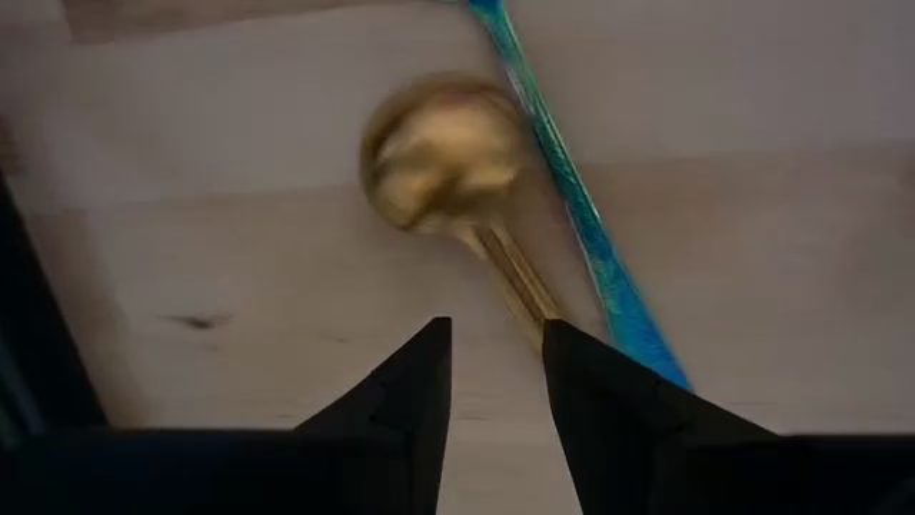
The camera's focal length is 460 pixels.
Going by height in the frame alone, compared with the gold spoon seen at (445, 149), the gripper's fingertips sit lower.
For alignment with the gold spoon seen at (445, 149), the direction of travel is left.
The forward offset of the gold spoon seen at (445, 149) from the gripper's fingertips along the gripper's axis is 0.03 m.
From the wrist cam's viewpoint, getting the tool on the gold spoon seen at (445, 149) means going up.
